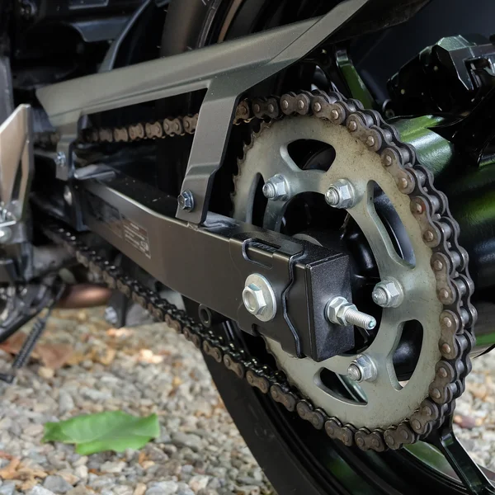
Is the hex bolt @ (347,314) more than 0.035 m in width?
Nope
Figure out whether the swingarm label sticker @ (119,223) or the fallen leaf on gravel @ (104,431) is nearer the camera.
It's the swingarm label sticker.
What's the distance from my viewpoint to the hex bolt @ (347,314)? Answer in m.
It's about 0.654 m away.
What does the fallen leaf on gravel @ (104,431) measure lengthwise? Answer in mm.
My estimate is 100 mm.
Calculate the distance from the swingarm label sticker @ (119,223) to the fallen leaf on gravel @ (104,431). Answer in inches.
About 8.7 in.
